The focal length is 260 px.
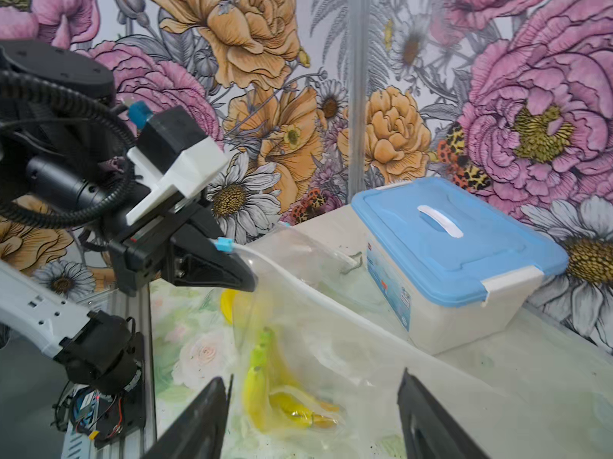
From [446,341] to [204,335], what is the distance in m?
0.466

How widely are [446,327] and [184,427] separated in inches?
17.07

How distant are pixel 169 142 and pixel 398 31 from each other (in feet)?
2.188

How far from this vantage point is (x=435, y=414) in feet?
0.224

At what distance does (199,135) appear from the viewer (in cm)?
18.2

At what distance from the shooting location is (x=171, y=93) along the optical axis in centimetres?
58.4

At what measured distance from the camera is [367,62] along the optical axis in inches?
28.49

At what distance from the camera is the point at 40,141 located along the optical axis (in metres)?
0.211

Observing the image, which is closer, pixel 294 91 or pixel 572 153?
pixel 572 153

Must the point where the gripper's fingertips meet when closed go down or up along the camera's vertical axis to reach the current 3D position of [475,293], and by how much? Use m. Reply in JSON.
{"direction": "down", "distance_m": 0.027}

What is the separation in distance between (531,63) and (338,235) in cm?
51.7

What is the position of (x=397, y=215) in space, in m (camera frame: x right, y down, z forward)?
(0.174, -0.024, 0.489)

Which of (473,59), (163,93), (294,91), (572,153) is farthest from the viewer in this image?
(294,91)

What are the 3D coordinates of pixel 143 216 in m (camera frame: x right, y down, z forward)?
(-0.130, -0.009, 0.211)

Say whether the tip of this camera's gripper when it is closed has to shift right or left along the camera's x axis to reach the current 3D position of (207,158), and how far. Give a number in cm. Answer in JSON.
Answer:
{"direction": "left", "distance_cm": 7.0}

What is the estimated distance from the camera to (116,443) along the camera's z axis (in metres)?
0.399

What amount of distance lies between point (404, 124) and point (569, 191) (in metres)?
0.375

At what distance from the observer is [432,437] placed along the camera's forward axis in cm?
6.5

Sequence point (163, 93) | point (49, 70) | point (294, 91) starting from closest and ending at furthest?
point (49, 70) < point (163, 93) < point (294, 91)

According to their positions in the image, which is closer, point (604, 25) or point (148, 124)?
point (148, 124)

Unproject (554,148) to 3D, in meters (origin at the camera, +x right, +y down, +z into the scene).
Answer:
(0.433, -0.131, 0.441)

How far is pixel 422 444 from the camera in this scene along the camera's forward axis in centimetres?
7.4

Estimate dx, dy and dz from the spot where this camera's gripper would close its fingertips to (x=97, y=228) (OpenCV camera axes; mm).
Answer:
(-182, -55, 133)

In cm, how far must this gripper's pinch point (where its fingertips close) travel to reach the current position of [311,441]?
36.5

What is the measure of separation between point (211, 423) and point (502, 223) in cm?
52.5

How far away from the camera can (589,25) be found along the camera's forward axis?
0.370m

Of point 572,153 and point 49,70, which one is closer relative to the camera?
point 49,70
